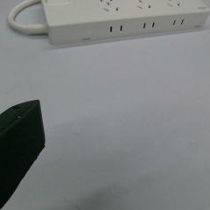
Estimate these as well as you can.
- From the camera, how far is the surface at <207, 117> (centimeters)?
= 17.1
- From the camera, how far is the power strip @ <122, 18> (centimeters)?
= 21.8
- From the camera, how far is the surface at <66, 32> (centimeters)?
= 21.4
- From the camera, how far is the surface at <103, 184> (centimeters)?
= 13.5
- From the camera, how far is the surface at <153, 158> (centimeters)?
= 14.7
